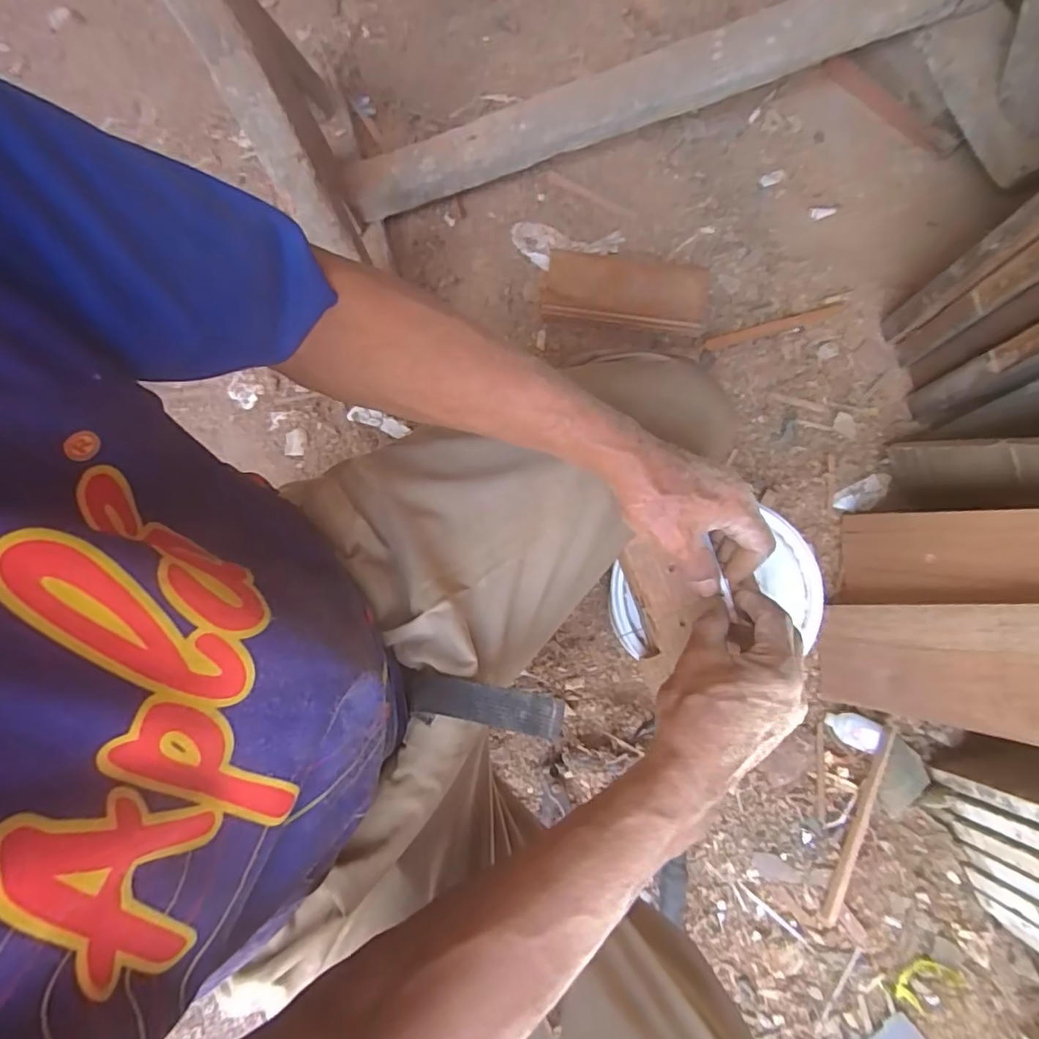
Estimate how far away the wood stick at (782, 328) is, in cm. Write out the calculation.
Edge pixels: (701, 347), (844, 308)
Physical size ≈ 19.4 cm
Apparent size = √((844 − 701)² + (347 − 308)²) = 148 px
Focal length ≈ 570 px
Distance = focal length × physical size ÷ apparent size = 570 × 19.4 ÷ 148 = 74.7 cm
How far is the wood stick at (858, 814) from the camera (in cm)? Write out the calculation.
Edge pixels: (891, 722), (826, 928)
Physical size ≈ 23.6 cm
Apparent size = √((891 − 826)² + (928 − 722)²) = 216 px
Distance = focal length × physical size ÷ apparent size = 570 × 23.6 ÷ 216 = 62.3 cm
